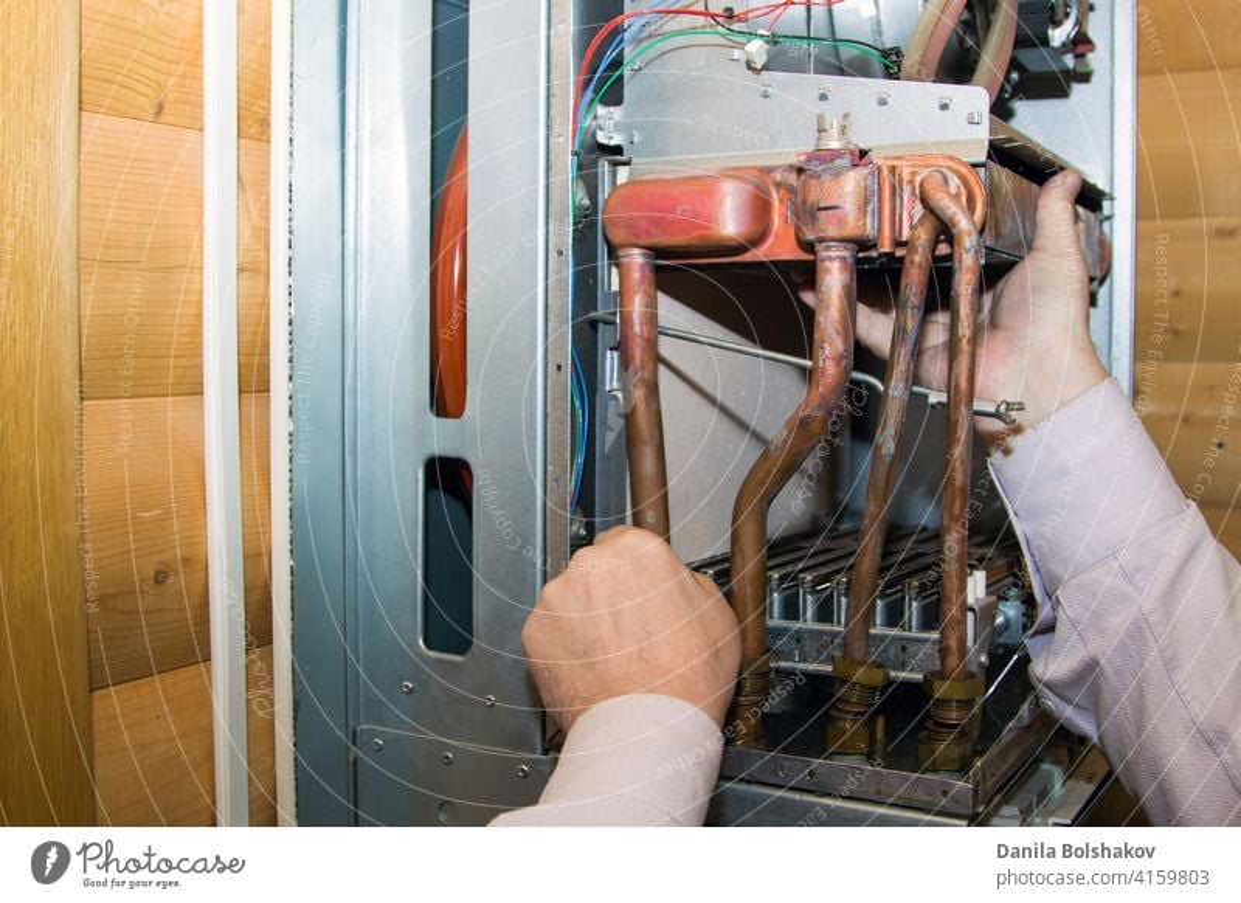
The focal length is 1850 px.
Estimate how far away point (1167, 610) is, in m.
0.886
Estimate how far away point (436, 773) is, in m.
0.945
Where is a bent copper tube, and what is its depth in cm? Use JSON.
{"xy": [957, 413], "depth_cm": 85.0}
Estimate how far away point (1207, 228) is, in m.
1.204
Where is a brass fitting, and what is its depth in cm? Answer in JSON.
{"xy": [950, 722], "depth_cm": 84.6}
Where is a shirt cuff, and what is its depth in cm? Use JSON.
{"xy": [632, 767], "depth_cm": 79.2}
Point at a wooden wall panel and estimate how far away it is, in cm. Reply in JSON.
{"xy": [165, 532], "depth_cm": 87.4}
